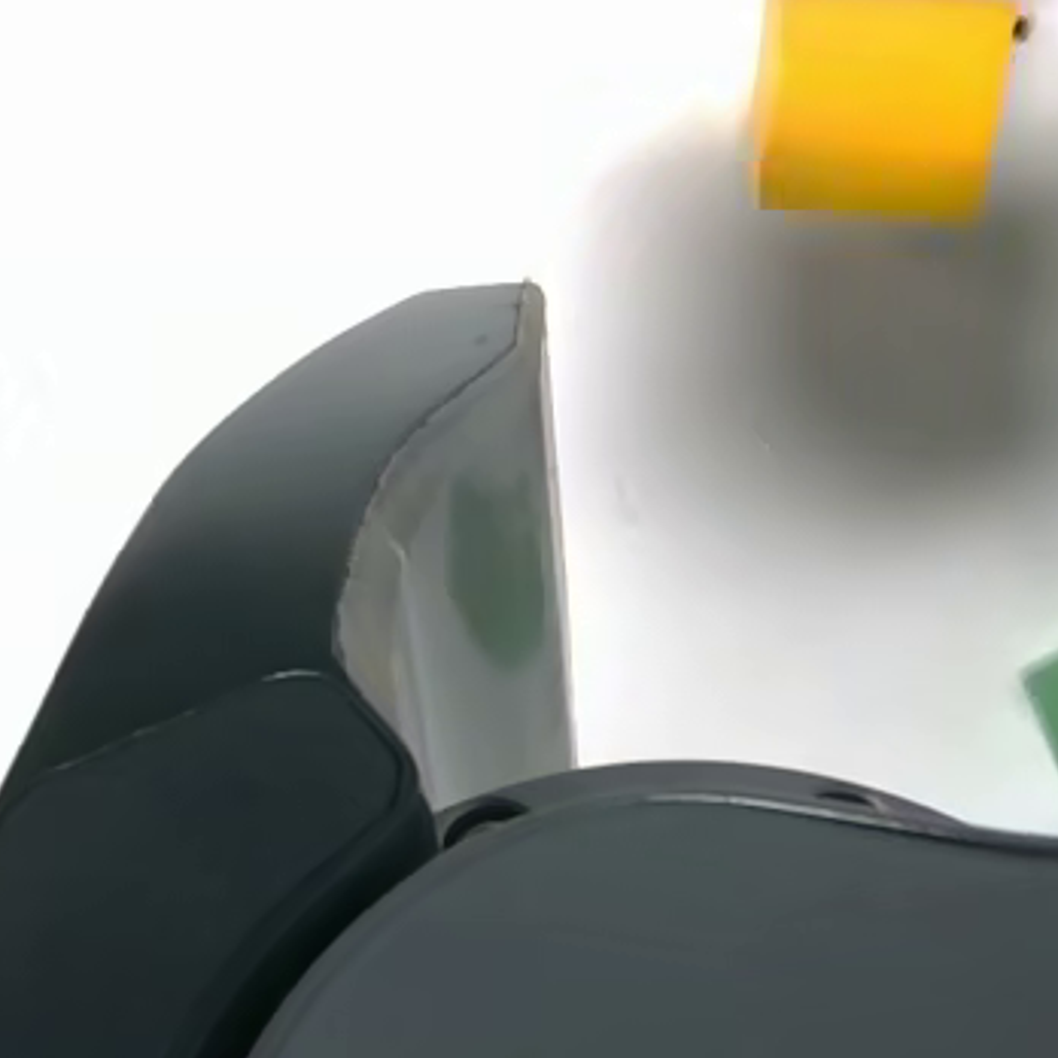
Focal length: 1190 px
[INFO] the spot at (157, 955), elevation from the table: 9 inches
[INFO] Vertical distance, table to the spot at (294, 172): 0 inches
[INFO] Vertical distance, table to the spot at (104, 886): 8 inches
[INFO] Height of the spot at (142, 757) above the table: 8 inches
